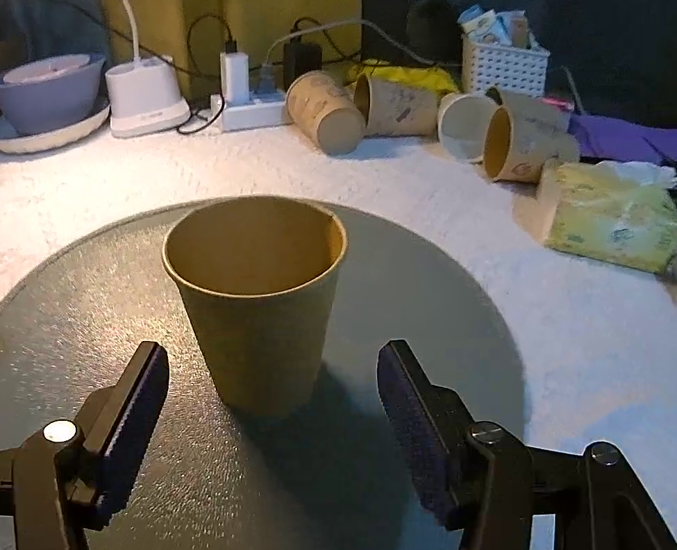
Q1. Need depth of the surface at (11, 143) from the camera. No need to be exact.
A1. around 37 centimeters

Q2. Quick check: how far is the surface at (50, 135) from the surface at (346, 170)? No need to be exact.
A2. around 34 centimeters

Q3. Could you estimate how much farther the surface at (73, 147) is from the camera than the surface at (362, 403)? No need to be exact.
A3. around 22 centimeters

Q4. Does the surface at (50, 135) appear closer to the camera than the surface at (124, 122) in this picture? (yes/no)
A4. yes

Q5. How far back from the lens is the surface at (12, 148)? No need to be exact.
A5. around 38 centimeters

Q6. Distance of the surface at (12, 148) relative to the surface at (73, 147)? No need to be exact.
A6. around 8 centimeters

